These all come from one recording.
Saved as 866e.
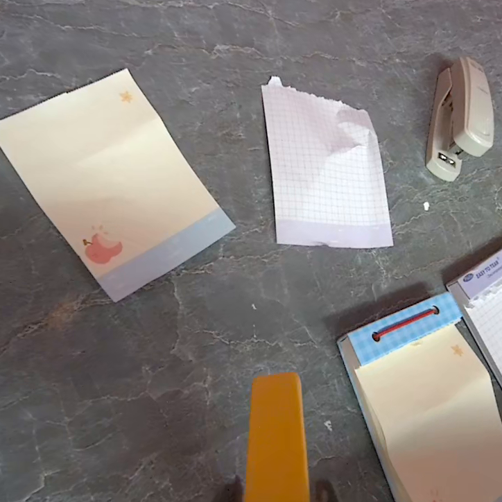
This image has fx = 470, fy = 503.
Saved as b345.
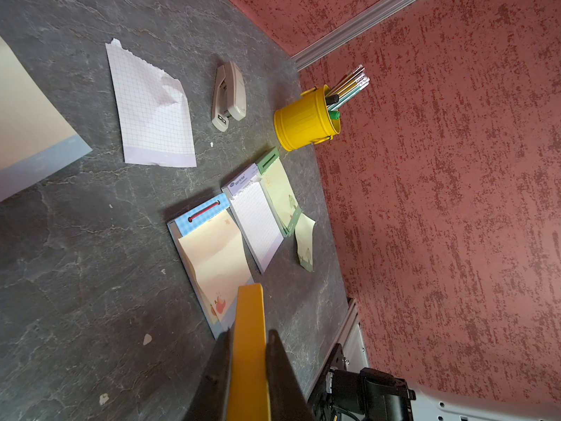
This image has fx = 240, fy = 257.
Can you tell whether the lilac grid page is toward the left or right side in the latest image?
left

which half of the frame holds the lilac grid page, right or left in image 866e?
right

